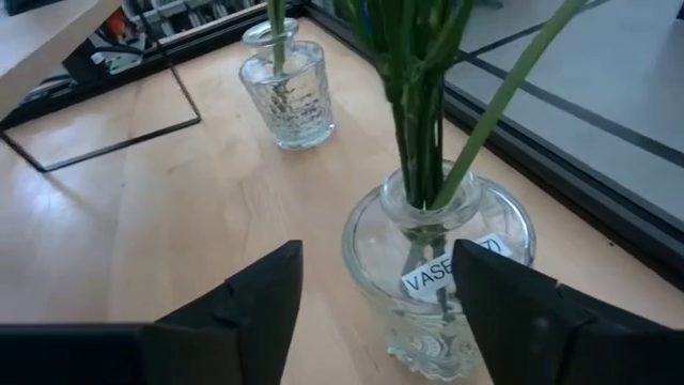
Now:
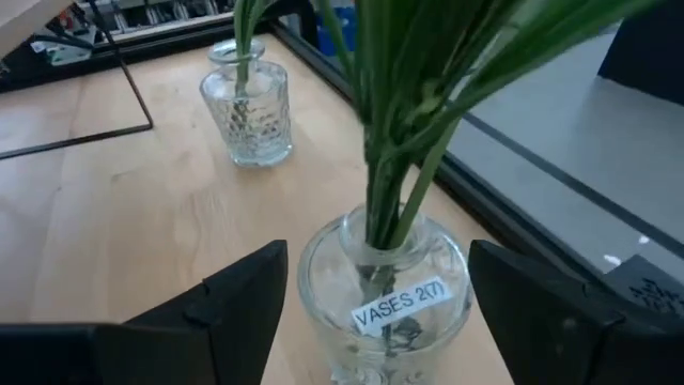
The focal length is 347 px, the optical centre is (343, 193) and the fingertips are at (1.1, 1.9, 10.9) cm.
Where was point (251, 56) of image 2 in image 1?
[286, 34]
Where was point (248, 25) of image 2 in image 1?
[280, 4]
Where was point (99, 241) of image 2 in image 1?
[161, 231]
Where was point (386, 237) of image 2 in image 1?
[431, 196]
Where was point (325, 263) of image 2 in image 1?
[369, 231]
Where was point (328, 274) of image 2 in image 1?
[373, 240]
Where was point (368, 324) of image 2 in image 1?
[420, 289]
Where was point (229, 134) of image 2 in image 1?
[271, 118]
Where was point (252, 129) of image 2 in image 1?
[293, 111]
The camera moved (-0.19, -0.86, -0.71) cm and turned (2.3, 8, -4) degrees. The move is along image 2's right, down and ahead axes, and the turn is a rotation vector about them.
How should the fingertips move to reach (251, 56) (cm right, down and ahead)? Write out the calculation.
Same point in image 1: (286, 34)
Lens distortion: small
With the camera's turn undone = (286, 34) rotated by (-2.3, -8, 4) degrees = (247, 41)
Shift in y = 41 - 56 = -15 px
Pixels from centre = 41 - 193 = -152 px
Depth = (focal length · move down - pixels from centre · move ahead) / shift = (347 · (-0.86) - (-152) · (-0.71)) / (-15) = (-298.42 - 107.92) / (-15) = -406.34 / (-15) = 27.1 cm
Right of the camera = (x - centre x) · depth / focal length = (251 - 343) · 27.1 / 347 = -7.2 cm
Down from the camera = (y - centre y) · depth / focal length = (56 - 193) · 27.1 / 347 = -10.7 cm
From the fingertips = (right, down, depth) - fingertips = (-7.2, -10.7, 27.1) - (1.1, 1.9, 10.9) = (-8.3, -12.6, 16.2) cm
Would the fingertips close on that exact spot? no
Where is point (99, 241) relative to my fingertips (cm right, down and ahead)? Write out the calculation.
Same point in image 1: (161, 231)
Lens distortion: small, but the parallax is too slight for a reliable depth
Estimated depth ≈ 27.3 cm
Right of the camera ≈ -19.4 cm
Down from the camera ≈ 3.8 cm
From the fingertips = (right, down, depth) - fingertips = (-19.4, 3.8, 27.3) - (1.1, 1.9, 10.9) = (-20.5, 1.9, 16.4) cm
Would the fingertips close on that exact spot? no
